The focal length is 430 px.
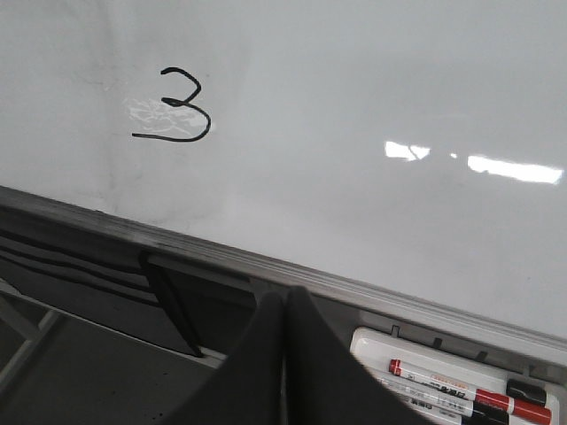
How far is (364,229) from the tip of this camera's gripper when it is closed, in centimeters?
20.6

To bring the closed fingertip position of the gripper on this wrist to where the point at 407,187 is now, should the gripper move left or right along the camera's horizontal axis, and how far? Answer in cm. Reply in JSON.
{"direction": "right", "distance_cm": 8.2}

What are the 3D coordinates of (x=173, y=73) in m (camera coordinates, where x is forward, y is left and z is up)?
(0.344, 0.090, 0.103)

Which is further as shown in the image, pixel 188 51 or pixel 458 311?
pixel 188 51

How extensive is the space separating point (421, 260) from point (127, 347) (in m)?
1.11

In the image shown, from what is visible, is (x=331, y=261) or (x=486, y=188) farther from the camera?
(x=331, y=261)

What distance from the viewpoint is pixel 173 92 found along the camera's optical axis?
0.35m

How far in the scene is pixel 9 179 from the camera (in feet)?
1.39

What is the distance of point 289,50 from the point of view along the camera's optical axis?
0.31 meters

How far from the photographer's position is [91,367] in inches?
46.87

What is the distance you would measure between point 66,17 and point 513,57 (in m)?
0.35

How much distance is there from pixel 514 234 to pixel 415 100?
10.8cm

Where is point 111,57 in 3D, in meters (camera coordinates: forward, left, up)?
(0.361, 0.145, 0.120)

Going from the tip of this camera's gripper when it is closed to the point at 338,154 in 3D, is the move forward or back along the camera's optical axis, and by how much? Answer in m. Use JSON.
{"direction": "forward", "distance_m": 0.194}

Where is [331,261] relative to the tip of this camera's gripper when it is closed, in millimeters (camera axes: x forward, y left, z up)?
(211, -33, -12)

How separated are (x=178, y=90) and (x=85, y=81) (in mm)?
92

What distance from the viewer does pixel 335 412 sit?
0.208ft

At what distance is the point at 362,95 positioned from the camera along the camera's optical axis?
298mm

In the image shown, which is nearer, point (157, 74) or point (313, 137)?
point (313, 137)

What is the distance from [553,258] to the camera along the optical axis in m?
0.28

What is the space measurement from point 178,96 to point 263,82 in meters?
0.07

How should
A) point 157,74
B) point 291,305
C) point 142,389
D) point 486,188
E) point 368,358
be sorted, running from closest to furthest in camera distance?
point 291,305 → point 486,188 → point 157,74 → point 368,358 → point 142,389

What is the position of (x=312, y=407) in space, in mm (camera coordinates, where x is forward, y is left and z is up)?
(65, -4, -30)

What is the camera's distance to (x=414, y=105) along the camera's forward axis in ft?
0.94

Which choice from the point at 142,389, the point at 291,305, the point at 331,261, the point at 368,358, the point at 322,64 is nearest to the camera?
the point at 291,305

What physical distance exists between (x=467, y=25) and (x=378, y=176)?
0.11m

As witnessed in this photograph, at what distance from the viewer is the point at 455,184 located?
0.29 meters
